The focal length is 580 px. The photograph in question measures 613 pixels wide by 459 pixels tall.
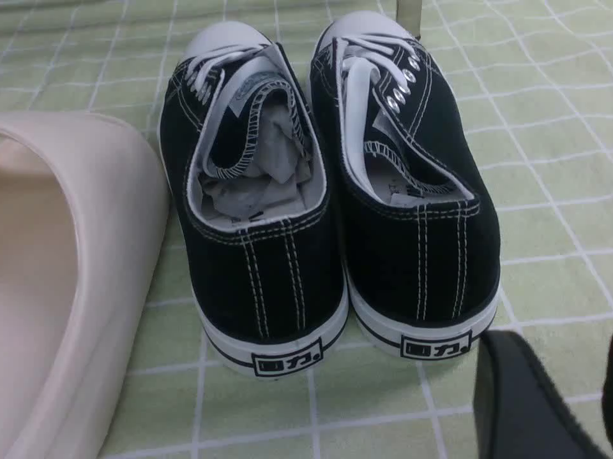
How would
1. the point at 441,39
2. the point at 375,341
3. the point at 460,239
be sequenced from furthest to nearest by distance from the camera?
the point at 441,39
the point at 375,341
the point at 460,239

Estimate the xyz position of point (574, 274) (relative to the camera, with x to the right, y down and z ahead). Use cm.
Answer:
(14.0, 2.4, 29.9)

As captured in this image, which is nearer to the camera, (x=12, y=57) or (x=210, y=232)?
(x=210, y=232)

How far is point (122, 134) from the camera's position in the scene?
1.014ft

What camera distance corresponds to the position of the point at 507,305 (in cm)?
28.8

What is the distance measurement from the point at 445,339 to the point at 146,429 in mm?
137

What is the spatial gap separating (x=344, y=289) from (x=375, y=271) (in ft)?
0.11

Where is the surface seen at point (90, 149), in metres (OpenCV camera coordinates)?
(-0.098, -0.036, 0.271)

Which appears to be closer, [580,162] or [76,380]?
[76,380]

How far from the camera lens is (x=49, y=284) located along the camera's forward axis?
314 mm

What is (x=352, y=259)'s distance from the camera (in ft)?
0.84

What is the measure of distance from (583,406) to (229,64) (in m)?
0.23

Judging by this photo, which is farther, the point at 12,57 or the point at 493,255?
the point at 12,57

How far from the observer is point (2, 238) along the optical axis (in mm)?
335

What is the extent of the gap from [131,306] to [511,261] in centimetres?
19.6

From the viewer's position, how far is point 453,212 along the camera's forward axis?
213 mm

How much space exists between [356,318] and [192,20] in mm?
380

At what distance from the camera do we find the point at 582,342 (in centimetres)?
26.9

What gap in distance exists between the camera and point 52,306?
0.994ft

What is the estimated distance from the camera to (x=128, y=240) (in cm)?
27.3

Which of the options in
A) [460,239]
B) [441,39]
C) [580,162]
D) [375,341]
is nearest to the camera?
[460,239]

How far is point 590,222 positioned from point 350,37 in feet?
0.56

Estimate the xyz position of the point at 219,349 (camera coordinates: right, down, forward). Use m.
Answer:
(-0.039, 0.054, 0.260)
